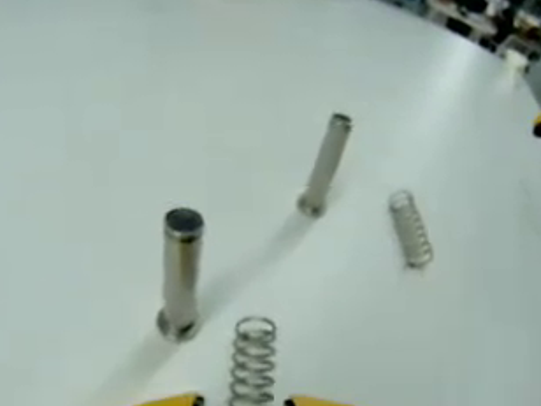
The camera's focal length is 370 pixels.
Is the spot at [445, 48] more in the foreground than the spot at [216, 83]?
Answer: Nope
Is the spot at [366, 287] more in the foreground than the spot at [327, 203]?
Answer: Yep
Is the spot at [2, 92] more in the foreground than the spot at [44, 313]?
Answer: Nope
